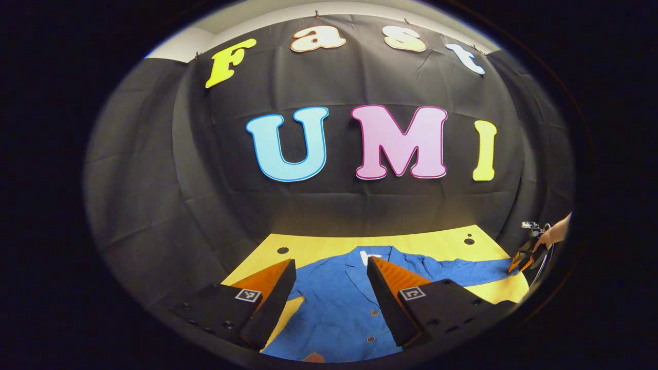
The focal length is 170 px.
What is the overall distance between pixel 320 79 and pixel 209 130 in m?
0.565

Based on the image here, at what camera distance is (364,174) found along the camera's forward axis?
58.2 centimetres

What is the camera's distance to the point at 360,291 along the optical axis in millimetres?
419

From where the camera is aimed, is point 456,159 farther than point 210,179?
No

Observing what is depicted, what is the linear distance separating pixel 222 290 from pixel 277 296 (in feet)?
0.129

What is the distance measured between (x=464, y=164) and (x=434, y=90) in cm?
33.9

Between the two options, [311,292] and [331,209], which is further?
[331,209]

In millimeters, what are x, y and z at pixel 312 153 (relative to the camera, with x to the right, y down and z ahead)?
(-60, -151, 584)

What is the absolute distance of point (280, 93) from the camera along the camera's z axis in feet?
1.621

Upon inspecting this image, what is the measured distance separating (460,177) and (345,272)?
61.1 cm

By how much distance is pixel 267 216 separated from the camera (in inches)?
29.36

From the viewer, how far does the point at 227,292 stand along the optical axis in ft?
0.213

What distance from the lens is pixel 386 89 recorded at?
42.6cm

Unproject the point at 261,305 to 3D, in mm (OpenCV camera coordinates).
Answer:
(-38, 73, 63)

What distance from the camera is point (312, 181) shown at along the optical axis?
63.6 centimetres

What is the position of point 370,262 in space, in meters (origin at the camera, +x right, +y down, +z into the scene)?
(0.039, 0.077, 0.136)

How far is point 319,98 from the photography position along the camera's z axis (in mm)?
491

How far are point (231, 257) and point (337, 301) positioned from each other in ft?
2.312

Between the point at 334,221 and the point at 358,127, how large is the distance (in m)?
0.444

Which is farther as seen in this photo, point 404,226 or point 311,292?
point 404,226

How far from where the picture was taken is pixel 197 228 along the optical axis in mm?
623
